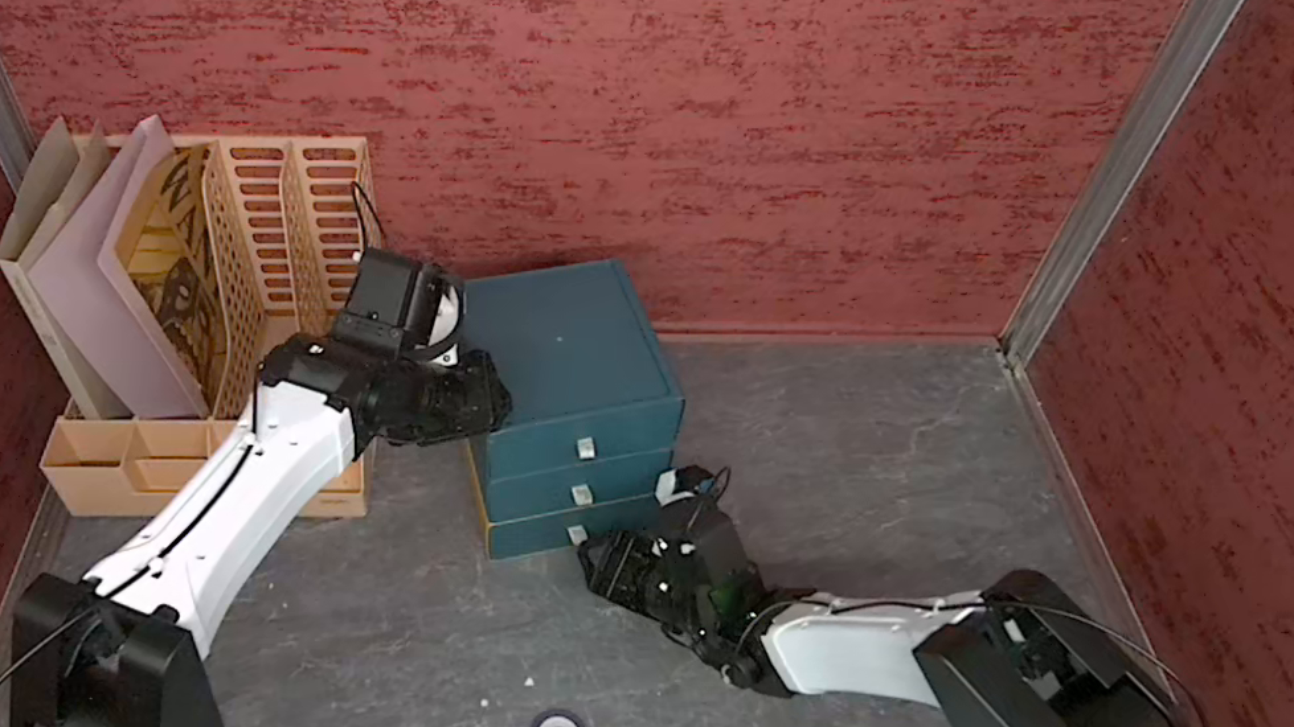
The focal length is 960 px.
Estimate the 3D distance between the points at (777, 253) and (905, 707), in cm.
54.7
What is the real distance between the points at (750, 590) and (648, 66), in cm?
54.1
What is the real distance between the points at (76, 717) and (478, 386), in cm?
38.3
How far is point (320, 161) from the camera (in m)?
1.066
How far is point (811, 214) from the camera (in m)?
1.121
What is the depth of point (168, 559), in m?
0.503
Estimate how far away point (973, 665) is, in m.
0.512
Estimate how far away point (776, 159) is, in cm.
106.4
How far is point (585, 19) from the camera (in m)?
0.937
